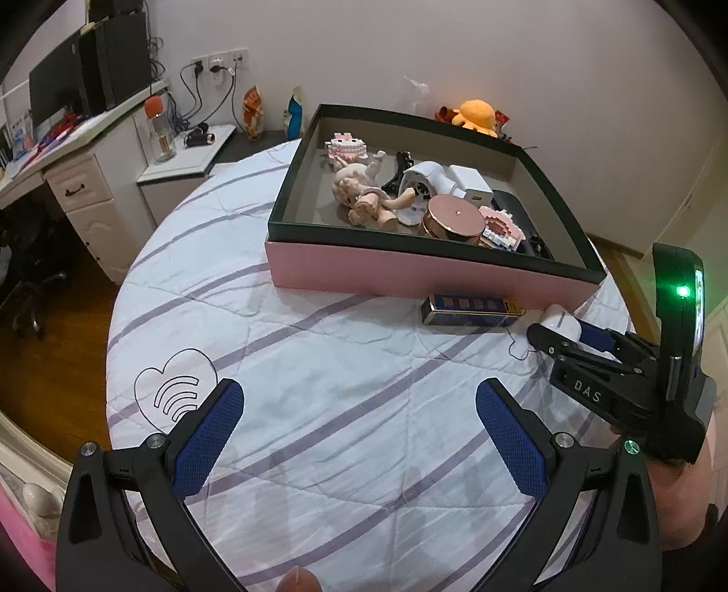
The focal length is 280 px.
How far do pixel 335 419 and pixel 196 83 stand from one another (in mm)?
1280

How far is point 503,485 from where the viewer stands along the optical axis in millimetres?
133

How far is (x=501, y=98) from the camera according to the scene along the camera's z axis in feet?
2.83

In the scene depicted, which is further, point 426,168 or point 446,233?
point 426,168

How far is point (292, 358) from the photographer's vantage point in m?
0.17

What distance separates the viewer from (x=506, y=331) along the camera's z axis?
20.2 cm

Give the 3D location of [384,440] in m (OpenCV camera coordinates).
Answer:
(0.015, 0.081, 0.148)

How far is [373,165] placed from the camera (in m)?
0.21

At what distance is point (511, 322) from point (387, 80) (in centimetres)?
108.4

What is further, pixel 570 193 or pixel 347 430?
pixel 570 193

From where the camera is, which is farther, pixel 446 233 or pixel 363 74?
pixel 363 74

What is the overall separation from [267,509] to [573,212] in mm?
2091

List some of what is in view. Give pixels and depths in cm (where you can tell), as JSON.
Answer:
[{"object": "hair clip", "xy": [401, 171]}, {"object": "doll", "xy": [364, 191], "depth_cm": 20.2}, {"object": "desk", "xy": [78, 178]}, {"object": "box", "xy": [410, 269], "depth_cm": 18.0}]

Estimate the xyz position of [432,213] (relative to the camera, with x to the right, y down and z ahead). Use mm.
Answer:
(51, -59, 181)

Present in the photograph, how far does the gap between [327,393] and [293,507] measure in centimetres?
7.2

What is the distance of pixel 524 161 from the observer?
0.982ft

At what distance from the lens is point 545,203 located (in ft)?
0.86

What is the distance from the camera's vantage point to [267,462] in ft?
0.43
